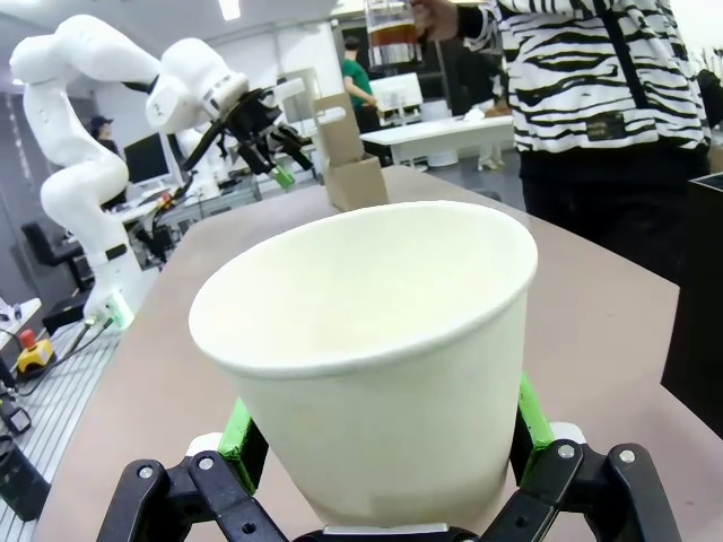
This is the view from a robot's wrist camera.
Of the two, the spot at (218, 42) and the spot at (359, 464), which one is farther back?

the spot at (218, 42)

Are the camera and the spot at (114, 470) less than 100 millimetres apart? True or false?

false

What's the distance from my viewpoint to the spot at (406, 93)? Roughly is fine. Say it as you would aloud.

four thousand nine hundred twenty-one millimetres

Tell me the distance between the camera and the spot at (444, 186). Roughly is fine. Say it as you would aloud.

eight hundred two millimetres

